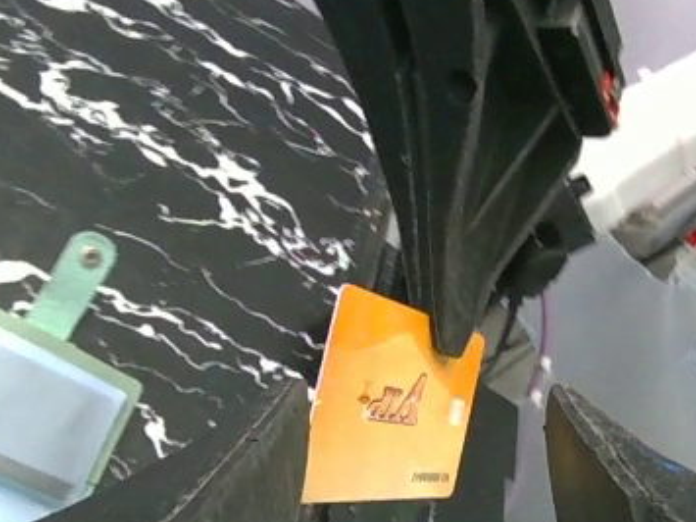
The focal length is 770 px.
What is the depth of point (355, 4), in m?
0.191
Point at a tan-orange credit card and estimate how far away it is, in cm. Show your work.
Location: (391, 417)
Endpoints: (372, 498), (413, 310)
Apparent size = sqrt((413 - 372)^2 + (498 - 310)^2) = 192 px
Real size ≈ 5.3 cm
Depth = focal length * real size / apparent size = 770 * 5.3 / 192 = 21.3 cm
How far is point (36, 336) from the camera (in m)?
0.352
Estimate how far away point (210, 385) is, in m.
0.405
